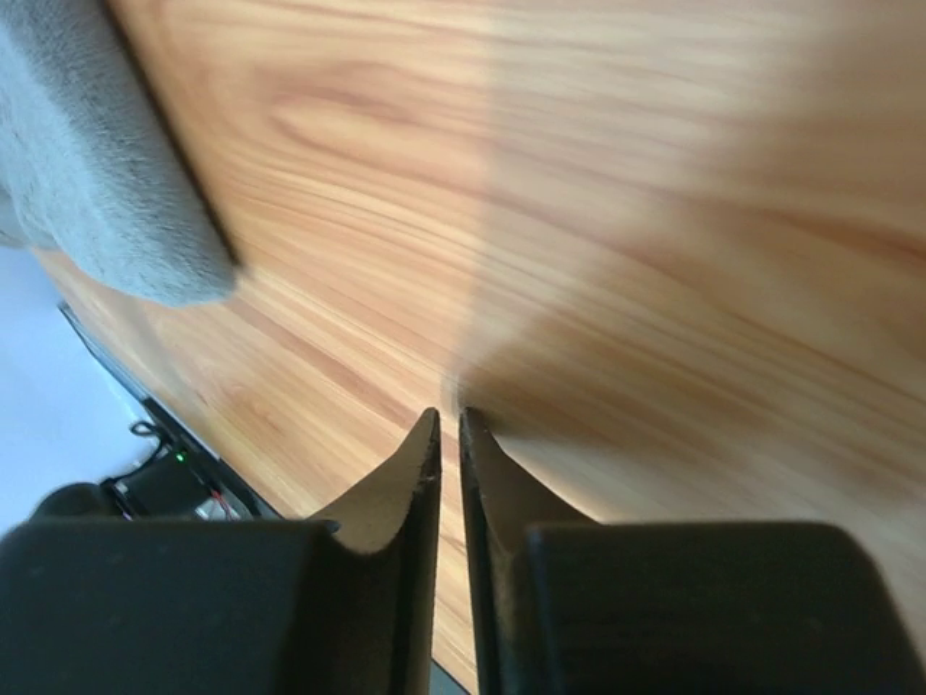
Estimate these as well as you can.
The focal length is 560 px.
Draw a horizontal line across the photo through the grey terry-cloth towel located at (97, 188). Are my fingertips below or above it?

below

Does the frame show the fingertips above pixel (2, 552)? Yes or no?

yes

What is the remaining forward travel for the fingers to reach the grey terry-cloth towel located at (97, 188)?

71 millimeters

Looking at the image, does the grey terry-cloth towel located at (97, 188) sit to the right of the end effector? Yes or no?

no

